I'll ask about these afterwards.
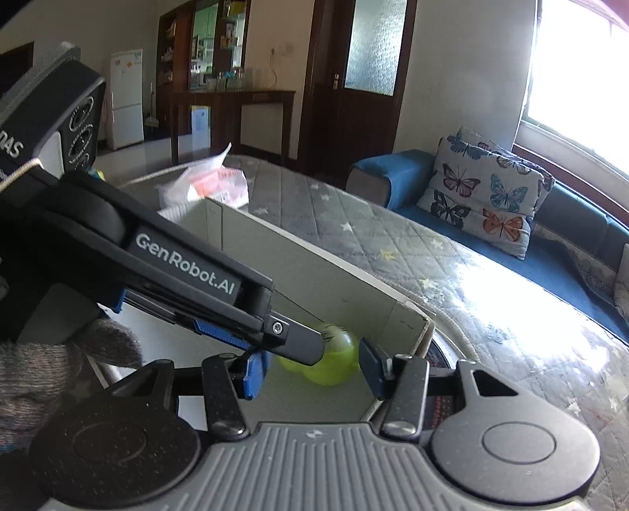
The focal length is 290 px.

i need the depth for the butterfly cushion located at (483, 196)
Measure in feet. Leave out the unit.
4.1

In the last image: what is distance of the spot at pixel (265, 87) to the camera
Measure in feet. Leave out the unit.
7.5

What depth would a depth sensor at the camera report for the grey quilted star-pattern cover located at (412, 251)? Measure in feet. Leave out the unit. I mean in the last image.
1.4

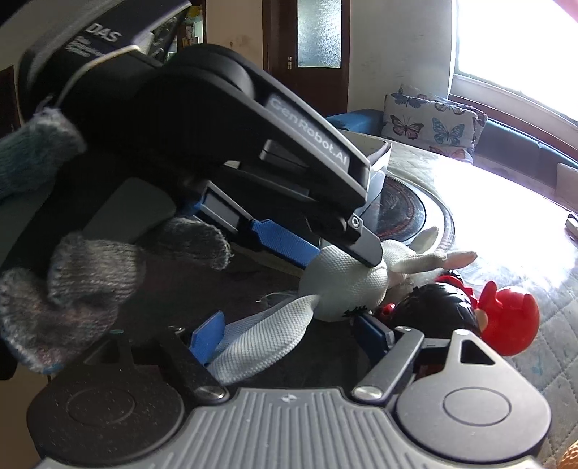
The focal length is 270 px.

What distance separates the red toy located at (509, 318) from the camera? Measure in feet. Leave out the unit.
0.4

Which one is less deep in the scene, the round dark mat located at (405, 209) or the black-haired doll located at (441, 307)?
black-haired doll

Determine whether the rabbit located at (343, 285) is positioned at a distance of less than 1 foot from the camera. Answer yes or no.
Yes.

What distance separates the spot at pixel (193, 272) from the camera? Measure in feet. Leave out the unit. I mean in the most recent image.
0.7

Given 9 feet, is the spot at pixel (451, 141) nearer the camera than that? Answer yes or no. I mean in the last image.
Yes.

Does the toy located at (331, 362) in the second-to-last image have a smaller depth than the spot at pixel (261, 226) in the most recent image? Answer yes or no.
No.

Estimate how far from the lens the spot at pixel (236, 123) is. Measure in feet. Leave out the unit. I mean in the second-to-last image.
8.8

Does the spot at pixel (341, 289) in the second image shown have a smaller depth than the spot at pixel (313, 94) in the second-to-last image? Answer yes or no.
Yes.

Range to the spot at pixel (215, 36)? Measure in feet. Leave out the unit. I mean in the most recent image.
7.1

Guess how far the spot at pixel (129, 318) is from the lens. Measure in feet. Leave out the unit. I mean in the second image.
0.6

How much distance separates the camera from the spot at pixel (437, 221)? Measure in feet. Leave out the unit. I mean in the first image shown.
4.2

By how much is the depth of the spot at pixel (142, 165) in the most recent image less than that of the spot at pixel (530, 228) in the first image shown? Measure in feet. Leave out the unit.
3.5

